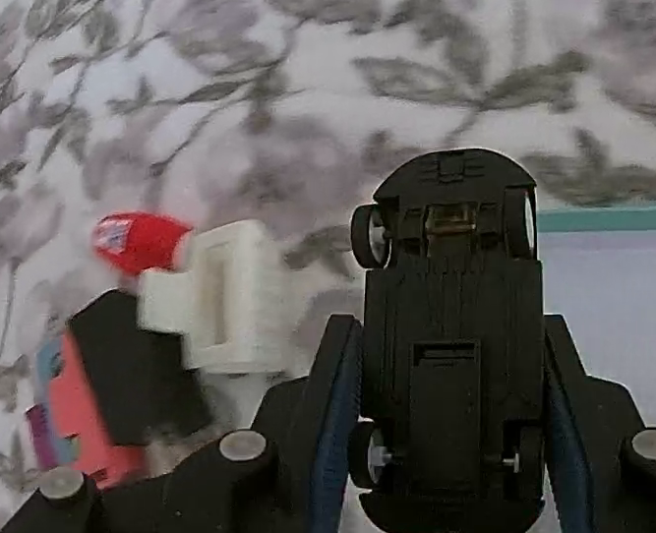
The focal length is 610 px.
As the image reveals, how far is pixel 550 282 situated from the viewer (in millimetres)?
195

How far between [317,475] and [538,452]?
0.132 ft

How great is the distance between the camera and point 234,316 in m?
0.21

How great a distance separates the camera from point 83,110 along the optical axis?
1.008ft

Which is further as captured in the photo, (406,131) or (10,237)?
(10,237)

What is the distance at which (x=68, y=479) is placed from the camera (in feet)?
0.25

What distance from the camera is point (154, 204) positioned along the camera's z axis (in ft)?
0.90

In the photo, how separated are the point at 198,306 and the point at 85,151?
13.3cm

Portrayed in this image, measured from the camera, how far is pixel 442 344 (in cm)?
10.5

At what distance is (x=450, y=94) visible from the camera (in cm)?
23.3

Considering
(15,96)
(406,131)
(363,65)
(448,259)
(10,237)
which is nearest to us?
(448,259)

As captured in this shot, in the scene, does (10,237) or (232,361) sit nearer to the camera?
(232,361)

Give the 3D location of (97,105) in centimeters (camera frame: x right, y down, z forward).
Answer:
(-12.7, -8.1, 30.2)

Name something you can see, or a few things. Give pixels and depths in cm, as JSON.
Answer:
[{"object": "black adapter", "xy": [139, 369], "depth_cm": 21.2}, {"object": "coral box", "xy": [80, 418], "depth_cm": 23.0}, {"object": "red-capped tube", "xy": [139, 241], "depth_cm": 24.6}, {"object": "black toy car", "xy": [448, 290], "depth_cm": 10.8}]

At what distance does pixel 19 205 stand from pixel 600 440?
321mm

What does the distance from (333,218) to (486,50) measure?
94mm

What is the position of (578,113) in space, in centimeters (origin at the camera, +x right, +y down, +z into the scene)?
(9.5, -5.7, 21.0)

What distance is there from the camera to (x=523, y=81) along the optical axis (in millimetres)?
223
